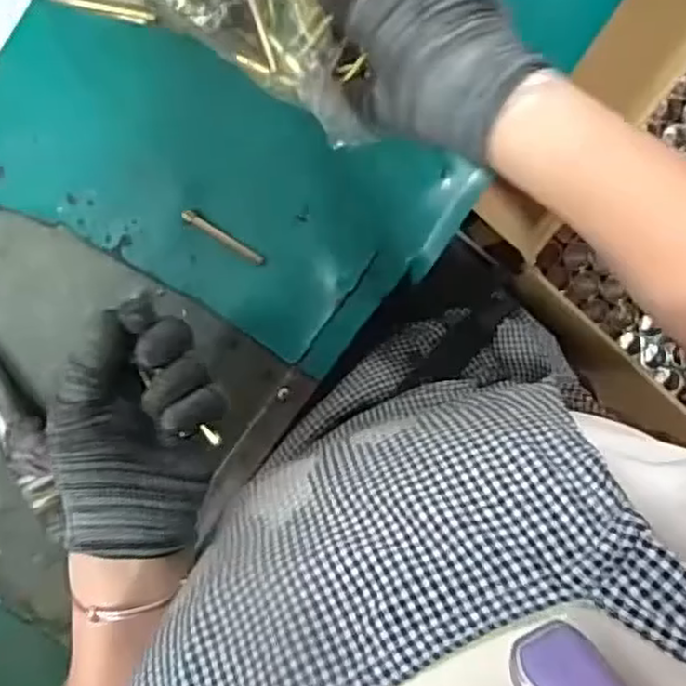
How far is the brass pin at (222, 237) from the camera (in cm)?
45.8
